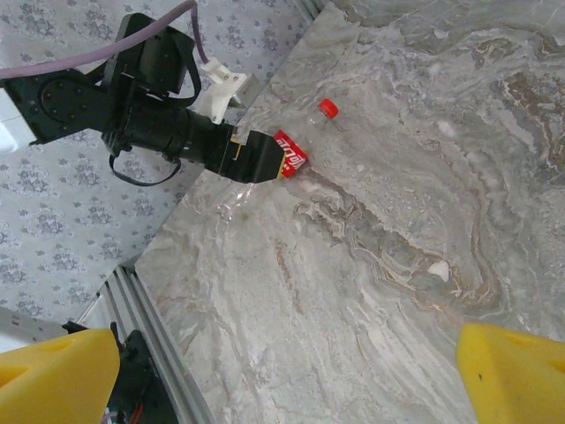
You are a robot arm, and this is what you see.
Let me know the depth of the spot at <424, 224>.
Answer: 37.1 cm
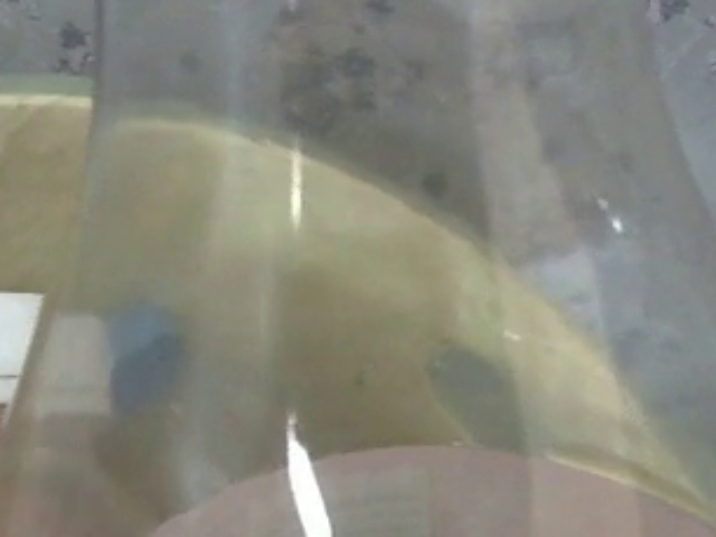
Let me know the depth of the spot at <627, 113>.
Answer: 34.0 cm
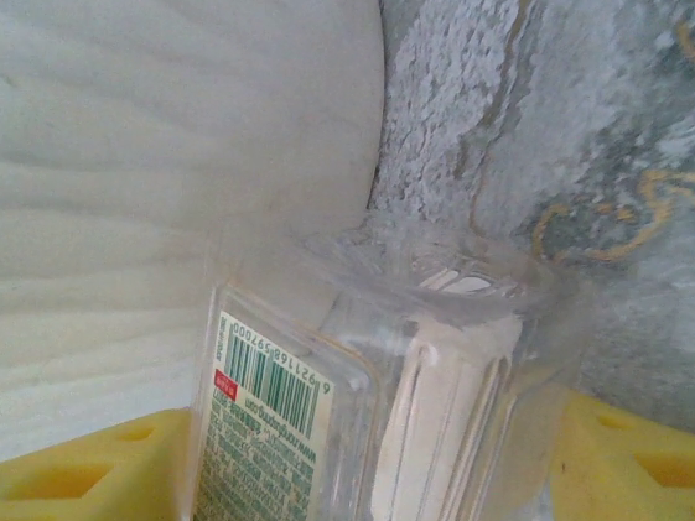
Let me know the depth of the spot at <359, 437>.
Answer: 7.6 cm
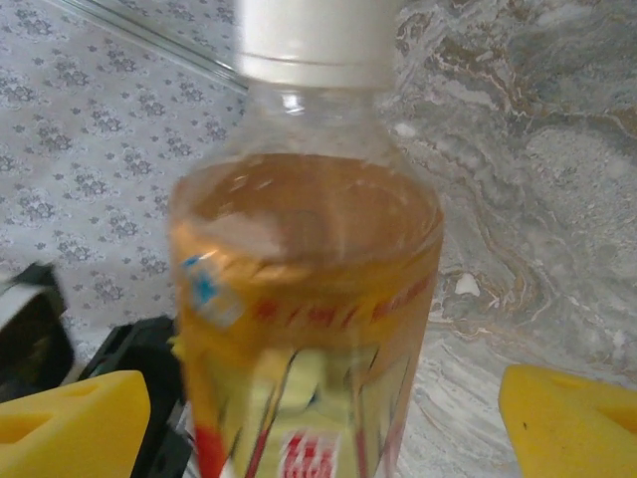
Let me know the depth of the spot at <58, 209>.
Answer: 62.7 cm
